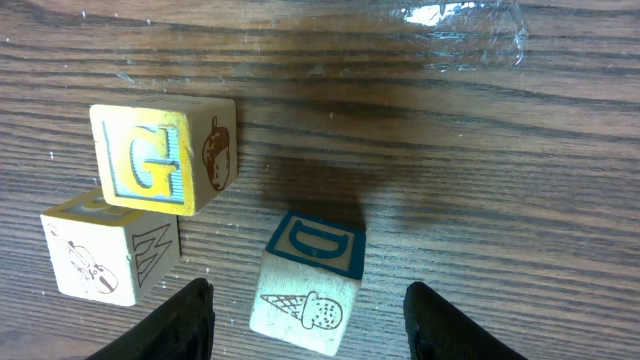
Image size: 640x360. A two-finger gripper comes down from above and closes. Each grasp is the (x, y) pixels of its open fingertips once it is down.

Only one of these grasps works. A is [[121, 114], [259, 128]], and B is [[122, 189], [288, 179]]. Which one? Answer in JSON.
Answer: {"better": "A", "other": "blocked"}

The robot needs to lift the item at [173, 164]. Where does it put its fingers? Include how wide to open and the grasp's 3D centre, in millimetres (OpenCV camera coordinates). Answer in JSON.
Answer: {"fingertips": [[218, 22], [228, 242]], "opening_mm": 74, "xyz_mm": [-31, -12, 108]}

